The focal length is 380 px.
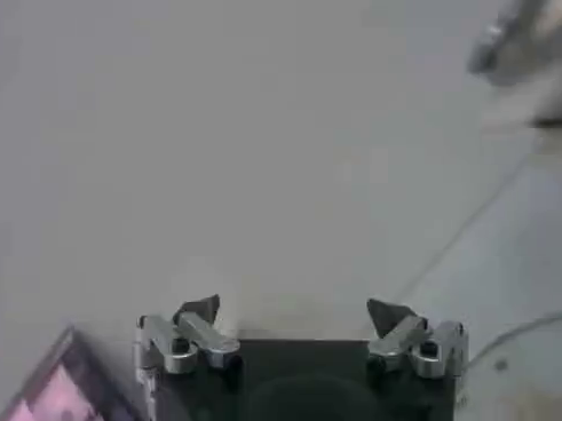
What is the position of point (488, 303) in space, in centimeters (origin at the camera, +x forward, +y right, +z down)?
(48.1, 26.3, 11.9)

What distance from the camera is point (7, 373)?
0.795 metres

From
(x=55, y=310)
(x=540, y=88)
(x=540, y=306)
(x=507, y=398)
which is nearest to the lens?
(x=540, y=88)

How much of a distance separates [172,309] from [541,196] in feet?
2.119

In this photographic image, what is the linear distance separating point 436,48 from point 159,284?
25.25 inches

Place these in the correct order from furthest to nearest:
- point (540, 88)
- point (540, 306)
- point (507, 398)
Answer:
1. point (540, 306)
2. point (507, 398)
3. point (540, 88)

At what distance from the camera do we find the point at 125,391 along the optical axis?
29.90 inches

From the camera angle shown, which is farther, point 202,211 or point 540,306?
point 202,211

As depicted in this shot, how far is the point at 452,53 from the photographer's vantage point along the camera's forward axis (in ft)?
1.986

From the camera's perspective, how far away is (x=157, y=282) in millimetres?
726

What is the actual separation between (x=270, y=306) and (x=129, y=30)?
0.556 m

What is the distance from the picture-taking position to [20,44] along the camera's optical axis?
68.6cm

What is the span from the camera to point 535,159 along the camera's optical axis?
1.146ft

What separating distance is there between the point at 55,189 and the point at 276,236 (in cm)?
43.8

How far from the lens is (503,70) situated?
30.7 centimetres

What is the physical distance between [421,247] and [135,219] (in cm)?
52.7

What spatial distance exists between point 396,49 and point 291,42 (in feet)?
0.565

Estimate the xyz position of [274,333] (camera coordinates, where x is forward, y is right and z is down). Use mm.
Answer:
(717, -13, 234)

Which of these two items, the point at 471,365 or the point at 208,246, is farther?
the point at 208,246

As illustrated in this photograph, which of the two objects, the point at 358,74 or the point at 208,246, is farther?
the point at 208,246

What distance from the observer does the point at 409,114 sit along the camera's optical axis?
62.9cm

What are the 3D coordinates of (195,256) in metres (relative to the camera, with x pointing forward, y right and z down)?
(0.710, -0.162, 0.087)

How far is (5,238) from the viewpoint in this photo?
29.47 inches
